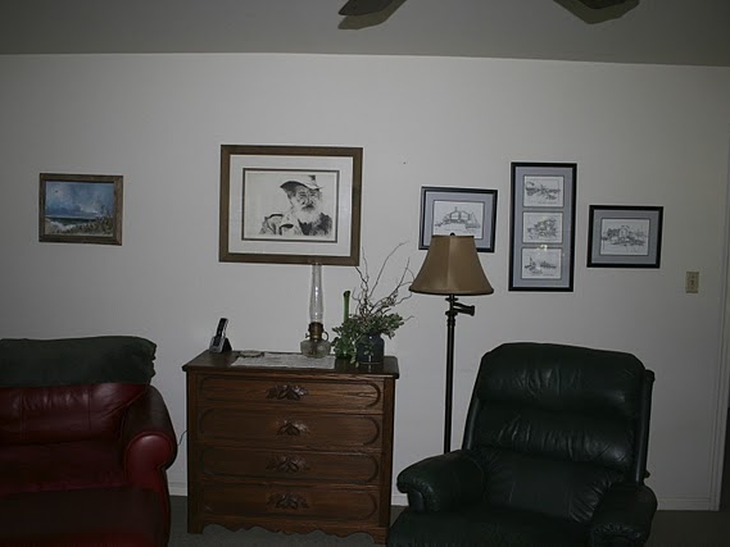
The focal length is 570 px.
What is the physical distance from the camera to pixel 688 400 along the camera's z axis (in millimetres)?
3292

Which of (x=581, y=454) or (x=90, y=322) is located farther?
(x=90, y=322)

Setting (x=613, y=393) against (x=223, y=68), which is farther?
(x=223, y=68)

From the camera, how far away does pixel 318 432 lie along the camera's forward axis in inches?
110

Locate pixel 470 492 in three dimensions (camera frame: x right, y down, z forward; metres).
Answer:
(0.43, 0.89, 2.34)

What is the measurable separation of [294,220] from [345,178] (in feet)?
1.21

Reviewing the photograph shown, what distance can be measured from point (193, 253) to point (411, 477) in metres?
1.76

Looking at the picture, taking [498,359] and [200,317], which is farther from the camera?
[200,317]

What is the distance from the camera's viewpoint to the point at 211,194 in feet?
10.4

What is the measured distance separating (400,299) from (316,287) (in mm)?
484

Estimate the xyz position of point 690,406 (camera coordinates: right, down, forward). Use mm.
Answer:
(1844, 756, 3294)

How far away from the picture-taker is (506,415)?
2.61 metres

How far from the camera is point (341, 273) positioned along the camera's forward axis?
10.5 feet

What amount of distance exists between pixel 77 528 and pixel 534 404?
6.21ft

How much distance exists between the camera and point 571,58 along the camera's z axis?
312cm

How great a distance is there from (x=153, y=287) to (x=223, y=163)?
0.81m

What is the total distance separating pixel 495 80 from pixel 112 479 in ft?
8.98

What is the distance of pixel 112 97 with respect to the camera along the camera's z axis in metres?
3.15

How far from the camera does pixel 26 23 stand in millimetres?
2701

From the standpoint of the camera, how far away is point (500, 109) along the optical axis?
3.17m

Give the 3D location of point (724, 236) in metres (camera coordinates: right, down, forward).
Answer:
(2.00, -0.21, 3.24)
